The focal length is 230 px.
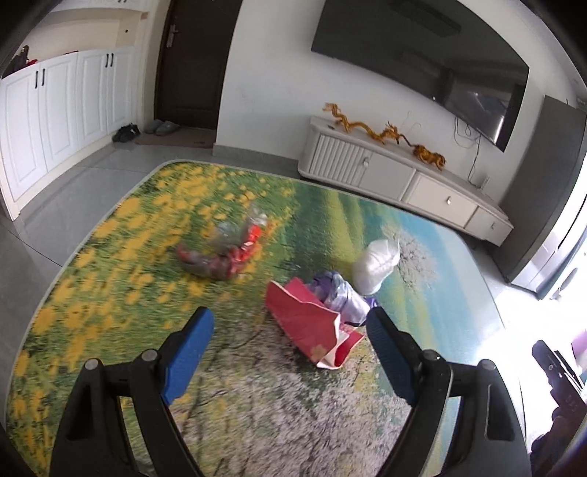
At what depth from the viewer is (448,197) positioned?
1158 mm

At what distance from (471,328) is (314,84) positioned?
1.357 m

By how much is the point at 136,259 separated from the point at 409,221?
397 mm

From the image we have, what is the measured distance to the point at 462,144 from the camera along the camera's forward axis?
1.150 meters

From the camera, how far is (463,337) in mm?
192

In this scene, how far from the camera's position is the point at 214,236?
224 millimetres

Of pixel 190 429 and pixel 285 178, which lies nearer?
pixel 190 429

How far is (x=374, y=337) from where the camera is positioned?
0.316 ft

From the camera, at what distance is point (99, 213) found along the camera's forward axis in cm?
81.9

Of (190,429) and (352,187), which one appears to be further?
(352,187)

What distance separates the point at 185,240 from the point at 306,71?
129.7 centimetres

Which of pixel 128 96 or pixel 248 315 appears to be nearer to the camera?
pixel 248 315

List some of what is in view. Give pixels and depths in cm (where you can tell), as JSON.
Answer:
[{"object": "red label", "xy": [253, 235], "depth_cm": 19.6}, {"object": "white plastic bag", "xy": [378, 262], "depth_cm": 20.9}, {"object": "red paper bag", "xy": [312, 327], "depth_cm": 13.8}, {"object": "printed worktop", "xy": [92, 257]}, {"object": "crumpled purple plastic bag", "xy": [343, 294], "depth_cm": 16.7}]

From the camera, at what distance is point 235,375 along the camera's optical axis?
0.134 metres

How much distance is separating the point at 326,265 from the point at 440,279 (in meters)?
0.174

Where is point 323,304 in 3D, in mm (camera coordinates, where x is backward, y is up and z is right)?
(-167, -43, 25)

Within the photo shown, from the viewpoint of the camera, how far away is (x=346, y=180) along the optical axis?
117.7cm

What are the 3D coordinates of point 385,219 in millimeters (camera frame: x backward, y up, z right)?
(-330, 43, 149)
